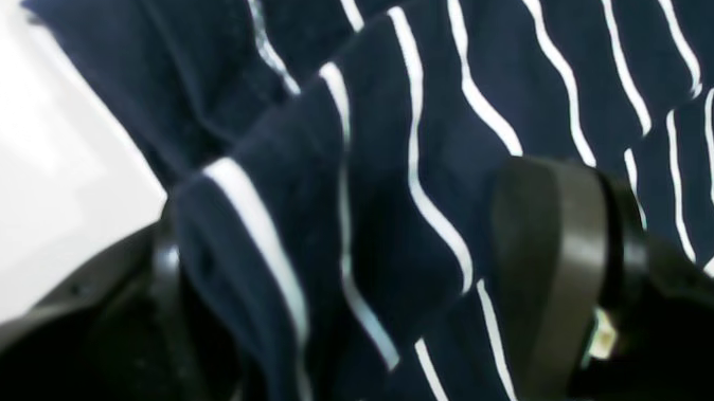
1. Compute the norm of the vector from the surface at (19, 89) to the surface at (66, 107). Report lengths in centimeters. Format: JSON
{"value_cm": 0.8}
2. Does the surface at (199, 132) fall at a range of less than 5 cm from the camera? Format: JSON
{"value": false}
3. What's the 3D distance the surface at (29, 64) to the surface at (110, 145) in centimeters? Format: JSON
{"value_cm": 2.0}
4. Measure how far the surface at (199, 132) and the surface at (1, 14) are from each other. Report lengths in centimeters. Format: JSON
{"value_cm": 4.0}
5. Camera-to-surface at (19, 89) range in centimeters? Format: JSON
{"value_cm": 11.2}
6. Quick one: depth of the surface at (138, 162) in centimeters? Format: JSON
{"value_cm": 12.4}
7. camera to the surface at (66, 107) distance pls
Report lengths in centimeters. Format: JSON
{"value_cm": 11.6}
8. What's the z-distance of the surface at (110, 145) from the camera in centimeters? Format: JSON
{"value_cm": 12.1}
